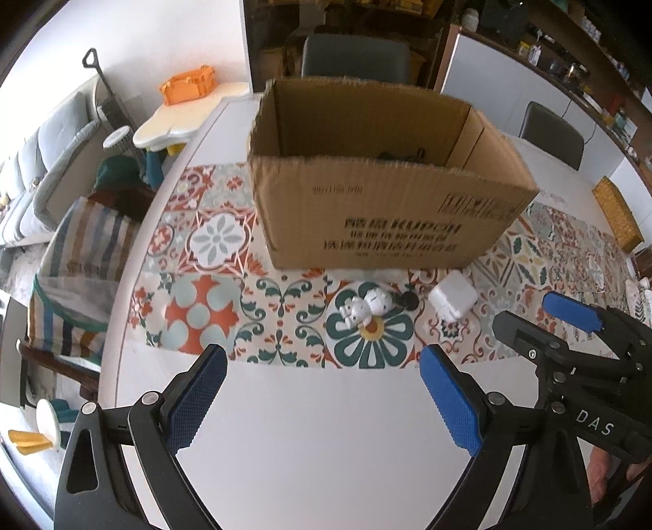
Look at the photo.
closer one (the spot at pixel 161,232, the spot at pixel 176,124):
The spot at pixel 161,232.
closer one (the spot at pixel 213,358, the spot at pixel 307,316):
The spot at pixel 213,358.
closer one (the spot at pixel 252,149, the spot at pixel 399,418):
The spot at pixel 252,149.
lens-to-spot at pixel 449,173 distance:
13.6 centimeters.
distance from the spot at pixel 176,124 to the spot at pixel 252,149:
114.6 centimeters.
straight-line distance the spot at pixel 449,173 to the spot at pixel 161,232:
33.7 centimeters.
